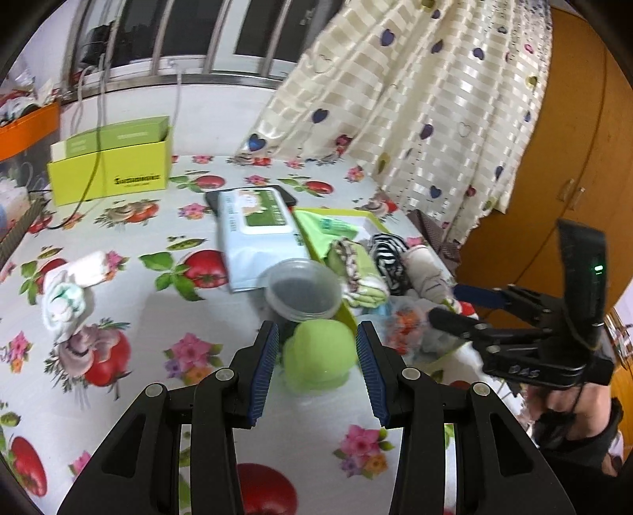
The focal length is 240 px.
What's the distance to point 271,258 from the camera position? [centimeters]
24.9 centimeters
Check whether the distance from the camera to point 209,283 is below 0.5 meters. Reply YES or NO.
YES
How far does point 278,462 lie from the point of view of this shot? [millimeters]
145 millimeters
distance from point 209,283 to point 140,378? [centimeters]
13.5 centimeters
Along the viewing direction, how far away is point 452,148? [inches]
25.9 inches
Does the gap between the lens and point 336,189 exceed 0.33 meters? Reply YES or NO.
YES
